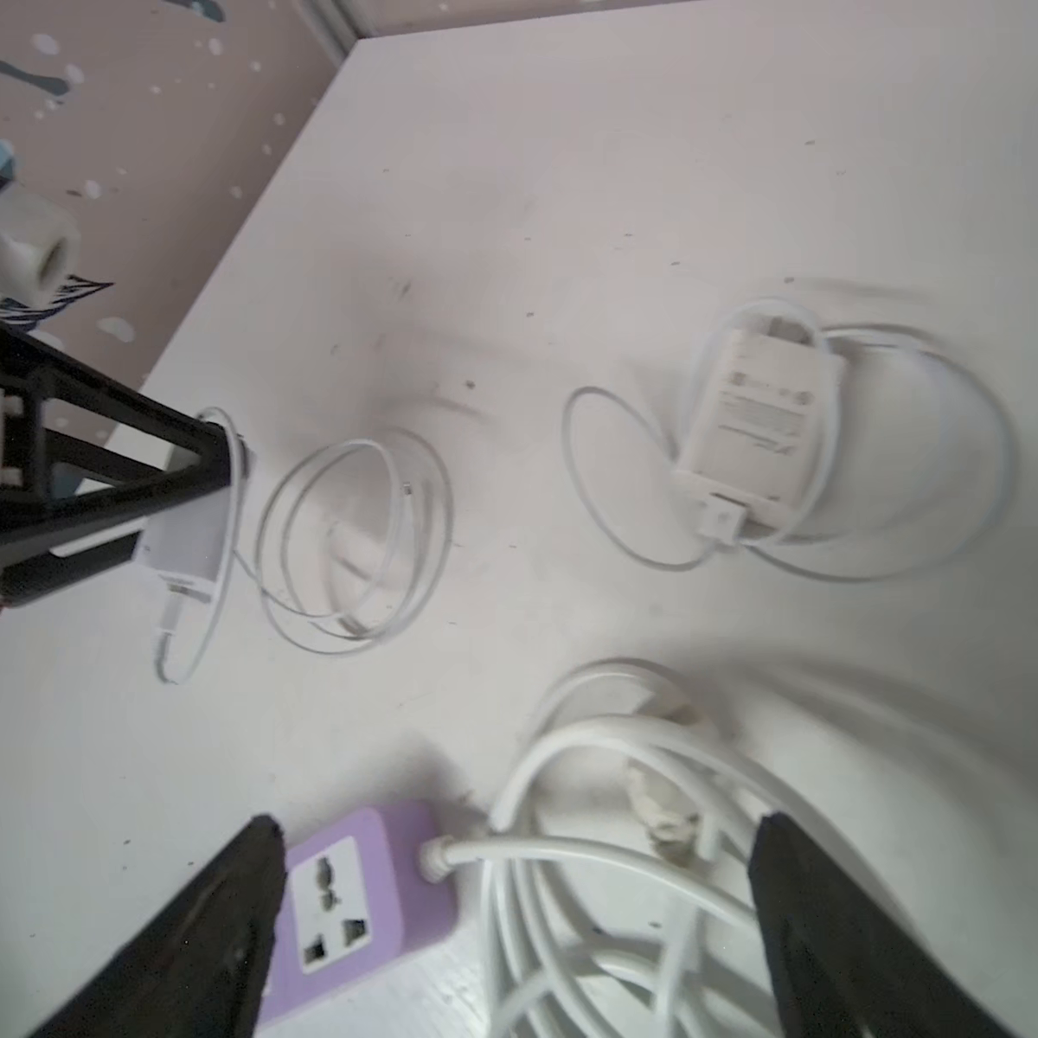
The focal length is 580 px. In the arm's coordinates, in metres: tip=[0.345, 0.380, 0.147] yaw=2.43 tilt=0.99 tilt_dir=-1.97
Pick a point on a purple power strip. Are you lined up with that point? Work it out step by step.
Purple power strip: at (358, 906)
Spot straight below the gripper: (674, 826)
Offset right in the picture ≈ -0.112 m
Offset up in the picture ≈ -0.024 m
Picture right, in the arm's axes = (cos(yaw), sin(yaw)) = (cos(2.43), sin(2.43)) = (-0.757, 0.653)
Picture up, in the arm's axes = (-sin(yaw), cos(yaw)) = (-0.653, -0.757)
Move = offset right × picture right + offset up × picture up = -0.112 × (-0.757, 0.653) + (-0.024) × (-0.653, -0.757) = (0.100, -0.055) m
Target = tip + move = (0.345, 0.380) + (0.100, -0.055) = (0.445, 0.325) m
Distance to move = √(0.100² + (-0.055)²) = 0.114 m
Lined up (within 0.02 m)? 0.114 ≥ 0.02, so no
